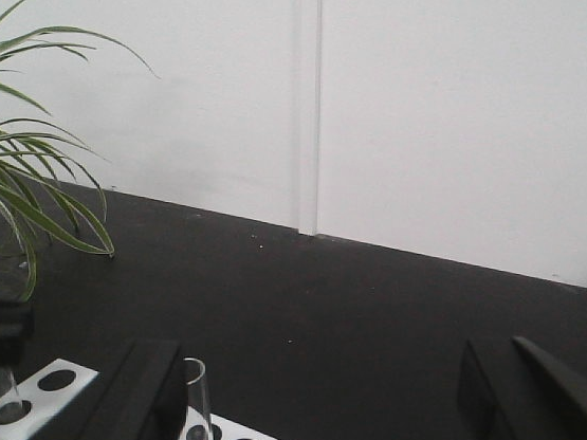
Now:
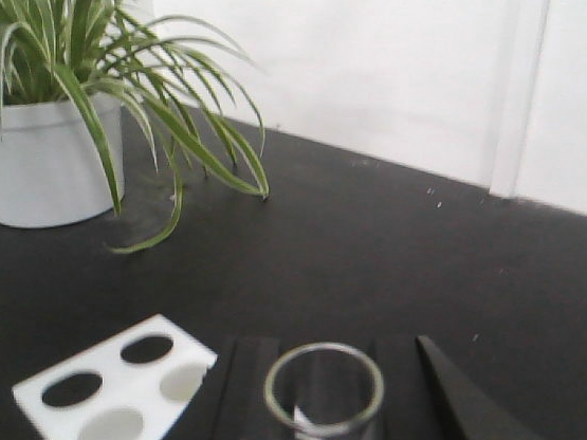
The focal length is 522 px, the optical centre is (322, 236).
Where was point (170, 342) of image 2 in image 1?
[73, 373]
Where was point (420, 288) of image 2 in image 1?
[250, 313]
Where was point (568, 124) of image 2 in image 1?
[344, 179]
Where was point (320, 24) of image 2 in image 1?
[145, 102]
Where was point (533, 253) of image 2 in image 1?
[329, 276]
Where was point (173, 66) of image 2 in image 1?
[17, 153]
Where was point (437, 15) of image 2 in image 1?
[241, 100]
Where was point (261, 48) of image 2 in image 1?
[90, 120]
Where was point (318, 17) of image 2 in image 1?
[142, 96]
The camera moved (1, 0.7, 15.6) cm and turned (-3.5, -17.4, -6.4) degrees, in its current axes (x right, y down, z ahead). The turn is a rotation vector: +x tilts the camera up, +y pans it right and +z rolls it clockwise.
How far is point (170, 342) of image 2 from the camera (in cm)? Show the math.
In image 1: (73, 373)
Lens distortion: small
Without the rotation = (73, 373) rotated by (3.5, 17.4, 6.4) degrees = (239, 311)
Shift in x = 239 - 170 = 69 px
Pixels from centre = 239 - 322 = -83 px
Depth = (focal length × move right - pixels from centre × move ahead) / shift = (522 × 1 - (-83) × 15.6) / 69 = (522 - (-1294.8)) / 69 = 1816.8 / 69 = 26.3 cm
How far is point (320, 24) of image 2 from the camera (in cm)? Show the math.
In image 1: (145, 102)
Lens distortion: small
Without the rotation = (145, 102) rotated by (3.5, 17.4, 6.4) degrees = (325, 65)
Shift in y = 65 - 24 = 41 px
Pixels from centre = 65 - 236 = -171 px
Depth = (focal length × move down - pixels from centre × move ahead) / shift = (522 × 0.7 - (-171) × 15.6) / 41 = (365.4 - (-2667.6)) / 41 = 3033 / 41 = 74.0 cm
